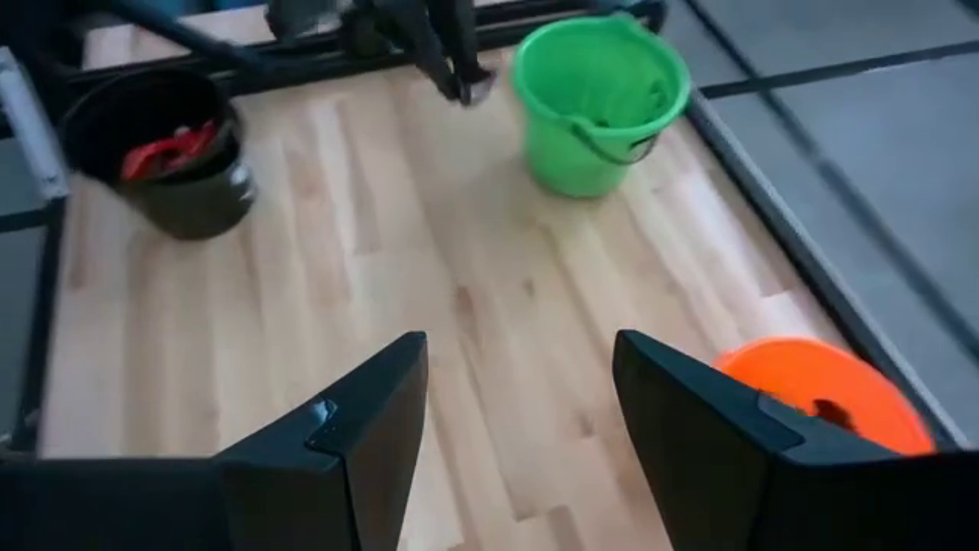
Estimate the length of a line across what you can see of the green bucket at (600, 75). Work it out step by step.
True size: about 15.5 cm
Edge pixels: (528, 116), (689, 89)
Apparent size = sqrt((689 - 528)^2 + (116 - 89)^2) = 163 px
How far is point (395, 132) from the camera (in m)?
0.606
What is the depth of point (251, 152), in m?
0.583
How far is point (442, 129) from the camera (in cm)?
61.1
